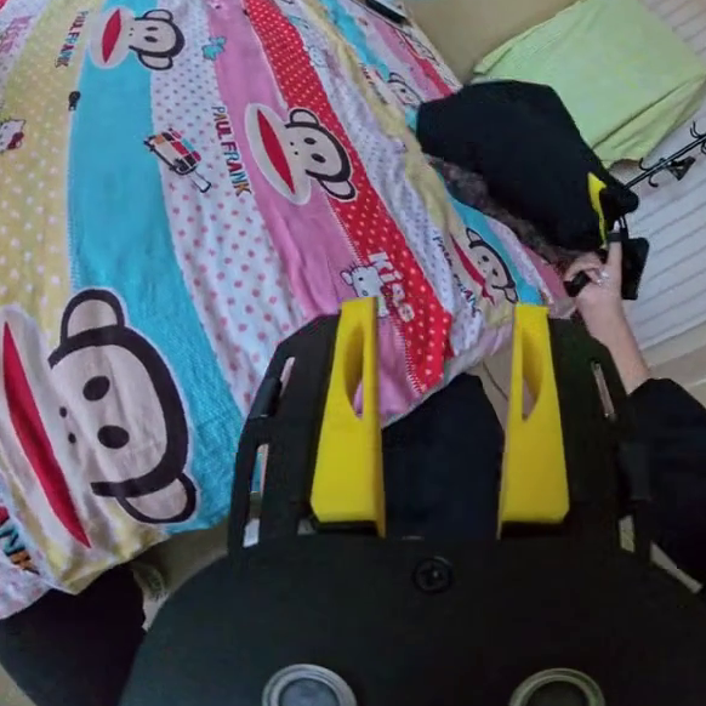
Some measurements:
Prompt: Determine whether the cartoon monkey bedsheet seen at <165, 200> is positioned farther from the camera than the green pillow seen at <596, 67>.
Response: no

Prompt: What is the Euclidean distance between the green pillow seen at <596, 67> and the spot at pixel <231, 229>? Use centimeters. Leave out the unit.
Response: 226.3

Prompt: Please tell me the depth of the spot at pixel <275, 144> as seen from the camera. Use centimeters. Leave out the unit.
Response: 44.6

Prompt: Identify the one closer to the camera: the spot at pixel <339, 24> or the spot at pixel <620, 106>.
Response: spot at pixel <339, 24>

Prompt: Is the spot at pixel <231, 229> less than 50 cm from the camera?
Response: yes

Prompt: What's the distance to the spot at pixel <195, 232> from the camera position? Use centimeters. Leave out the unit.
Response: 34.7

